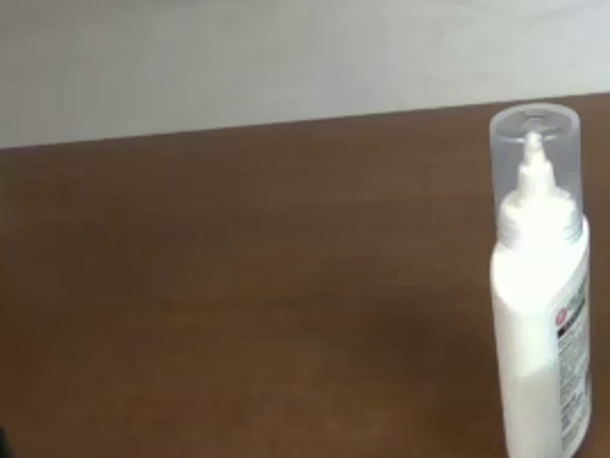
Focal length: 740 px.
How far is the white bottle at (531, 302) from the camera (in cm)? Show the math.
True span: about 3.3 cm
Opposite edges: (493, 303), (586, 301)
Span in pixels = sqrt((586 - 493)^2 + (303 - 301)^2) = 93 px
Depth = focal length * true span / span in pixels = 740 * 3.3 / 93 = 26.3 cm
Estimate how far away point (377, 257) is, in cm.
45.6
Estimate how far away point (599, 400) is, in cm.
32.5
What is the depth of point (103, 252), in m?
0.522
